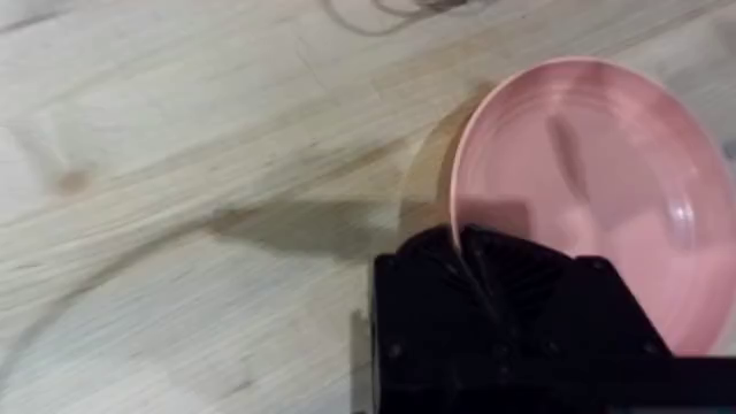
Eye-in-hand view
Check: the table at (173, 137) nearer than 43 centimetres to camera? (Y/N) Y.
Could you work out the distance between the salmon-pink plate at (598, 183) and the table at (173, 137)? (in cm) Around 22.4 centimetres, point to point.
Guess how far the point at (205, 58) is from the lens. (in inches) I'd estimate 8.8 inches.
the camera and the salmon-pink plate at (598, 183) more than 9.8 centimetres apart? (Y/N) Y.
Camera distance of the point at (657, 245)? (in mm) Roughly 224 millimetres.
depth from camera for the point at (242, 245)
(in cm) That's 21.1 centimetres.
